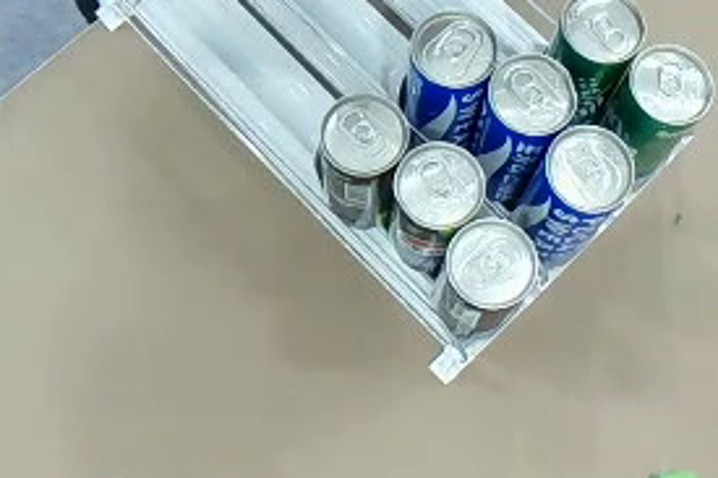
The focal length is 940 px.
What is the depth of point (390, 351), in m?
0.627
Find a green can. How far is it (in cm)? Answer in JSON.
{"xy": [667, 92], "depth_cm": 53.3}
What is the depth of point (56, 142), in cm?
66.1
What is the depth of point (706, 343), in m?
0.635
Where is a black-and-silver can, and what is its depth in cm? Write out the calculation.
Position in the image: (442, 178)
Edges: (394, 175), (461, 225)
Size in pixels = √((461 − 394)² + (225 − 175)²) = 84 px
Actual size ≈ 4.7 cm
Depth = focal length × actual size / size in pixels = 940 × 4.7 / 84 = 52.6 cm
